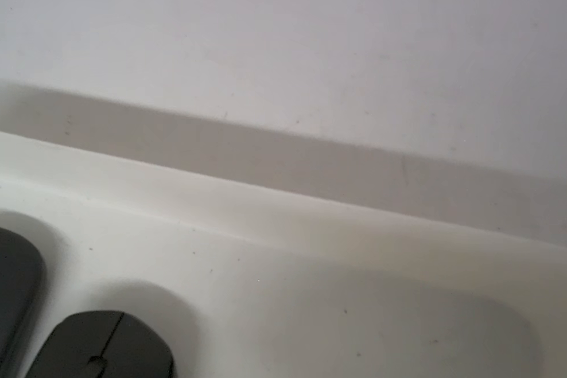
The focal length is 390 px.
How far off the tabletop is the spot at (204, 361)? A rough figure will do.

0cm

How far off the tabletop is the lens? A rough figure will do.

15cm

